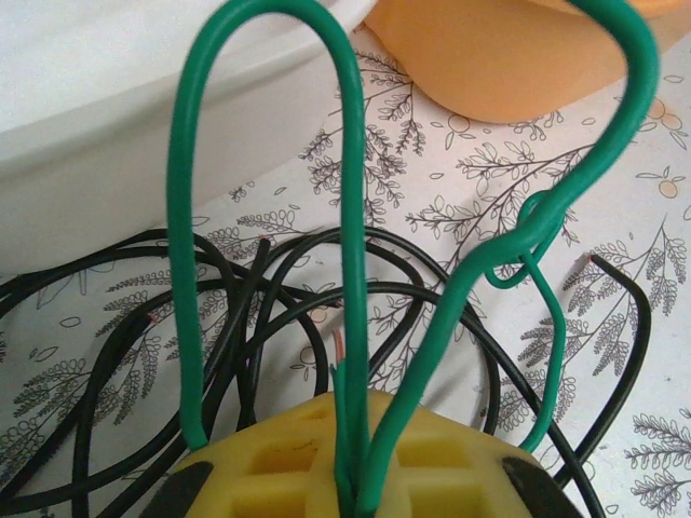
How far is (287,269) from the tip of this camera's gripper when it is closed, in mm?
52

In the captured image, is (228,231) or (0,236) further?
(228,231)

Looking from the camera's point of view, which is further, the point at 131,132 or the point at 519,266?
the point at 519,266

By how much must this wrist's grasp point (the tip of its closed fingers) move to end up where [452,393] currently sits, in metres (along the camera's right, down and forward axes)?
(0.030, 0.007, 0.035)

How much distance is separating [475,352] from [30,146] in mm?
124

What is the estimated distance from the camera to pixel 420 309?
133 millimetres

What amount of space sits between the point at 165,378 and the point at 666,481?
154mm

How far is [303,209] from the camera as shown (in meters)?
0.145

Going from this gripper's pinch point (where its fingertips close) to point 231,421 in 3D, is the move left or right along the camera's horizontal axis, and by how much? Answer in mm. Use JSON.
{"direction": "left", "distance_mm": 35}

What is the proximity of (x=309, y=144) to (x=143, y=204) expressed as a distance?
0.064 m

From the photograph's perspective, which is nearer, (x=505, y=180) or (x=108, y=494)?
(x=108, y=494)

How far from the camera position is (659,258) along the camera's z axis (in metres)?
0.156

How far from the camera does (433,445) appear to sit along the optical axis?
72 millimetres

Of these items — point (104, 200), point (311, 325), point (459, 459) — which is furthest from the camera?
point (311, 325)

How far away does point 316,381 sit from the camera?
0.123 metres

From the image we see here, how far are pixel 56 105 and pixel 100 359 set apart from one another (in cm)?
9.4

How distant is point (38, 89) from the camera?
0.482 feet

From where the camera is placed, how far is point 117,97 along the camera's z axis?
76 millimetres

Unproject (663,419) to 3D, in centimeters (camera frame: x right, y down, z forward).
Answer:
(10.1, 5.1, 13.4)

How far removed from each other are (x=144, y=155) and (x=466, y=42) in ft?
0.329

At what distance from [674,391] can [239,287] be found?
0.476 ft

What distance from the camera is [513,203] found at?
157mm

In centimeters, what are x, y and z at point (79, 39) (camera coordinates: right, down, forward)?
(-10.2, -8.3, 15.7)

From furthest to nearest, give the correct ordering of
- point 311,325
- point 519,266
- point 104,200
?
point 519,266 > point 311,325 > point 104,200

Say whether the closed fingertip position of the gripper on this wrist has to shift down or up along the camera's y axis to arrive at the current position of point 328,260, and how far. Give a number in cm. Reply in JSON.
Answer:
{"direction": "up", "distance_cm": 3.4}

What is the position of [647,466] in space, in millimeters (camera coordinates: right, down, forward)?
(92, 64, 128)

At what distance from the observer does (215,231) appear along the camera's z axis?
0.138 m
